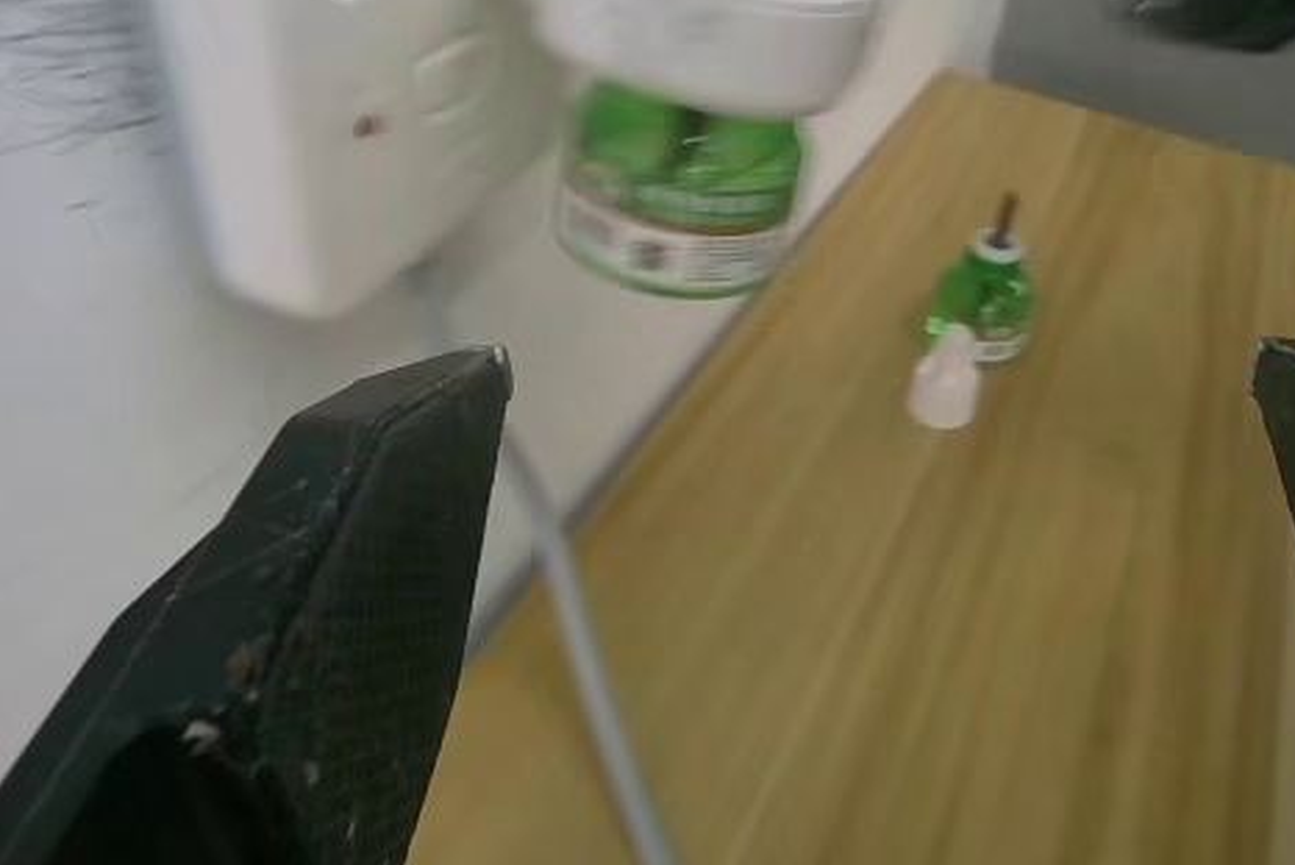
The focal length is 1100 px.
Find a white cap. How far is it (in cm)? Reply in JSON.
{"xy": [943, 382], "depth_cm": 42.7}
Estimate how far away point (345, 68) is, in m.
0.166
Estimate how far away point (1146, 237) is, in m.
0.581
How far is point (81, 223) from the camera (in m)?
0.171
